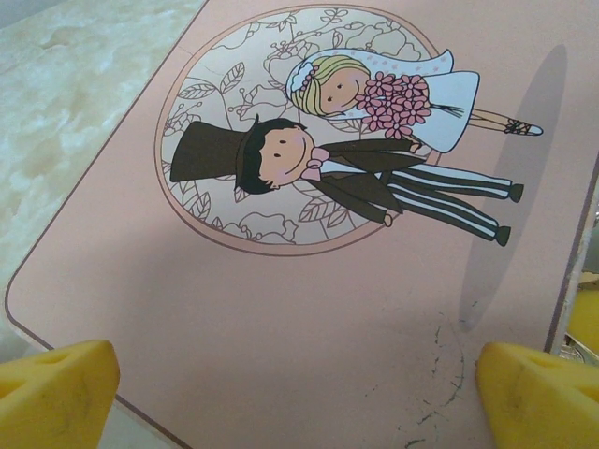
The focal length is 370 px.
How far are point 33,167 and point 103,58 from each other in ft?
0.377

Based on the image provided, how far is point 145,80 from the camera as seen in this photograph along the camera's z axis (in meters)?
0.299

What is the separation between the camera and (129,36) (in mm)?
328

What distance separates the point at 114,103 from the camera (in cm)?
29.7

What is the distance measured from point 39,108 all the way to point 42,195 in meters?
0.096

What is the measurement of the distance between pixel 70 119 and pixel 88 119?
1.9 centimetres

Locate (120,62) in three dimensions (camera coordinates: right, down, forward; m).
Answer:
(-0.150, -0.144, 0.317)

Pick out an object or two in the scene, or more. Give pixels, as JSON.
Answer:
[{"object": "box lid", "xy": [281, 318]}]

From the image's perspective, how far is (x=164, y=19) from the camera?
325 millimetres

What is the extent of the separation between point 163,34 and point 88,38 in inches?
3.29

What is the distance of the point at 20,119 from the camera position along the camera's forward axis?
0.320 meters

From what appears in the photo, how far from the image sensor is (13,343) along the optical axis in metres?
0.229

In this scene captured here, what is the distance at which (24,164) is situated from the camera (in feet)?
0.970

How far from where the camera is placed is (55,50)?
1.143 ft

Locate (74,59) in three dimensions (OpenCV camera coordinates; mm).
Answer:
(-201, -155, 335)
